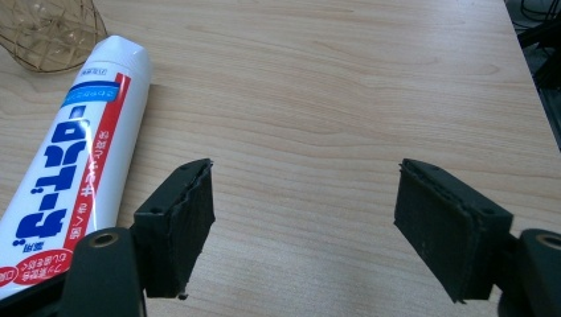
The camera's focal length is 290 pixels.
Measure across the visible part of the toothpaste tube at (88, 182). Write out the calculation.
Real span ≈ 4.7 cm
Edge pixels: (36, 155), (119, 198)
Span in the image = sqrt((119 - 36)^2 + (198 - 155)^2) = 93 px
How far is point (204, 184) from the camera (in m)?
0.092
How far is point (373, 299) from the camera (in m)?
0.125
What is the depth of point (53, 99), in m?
0.206
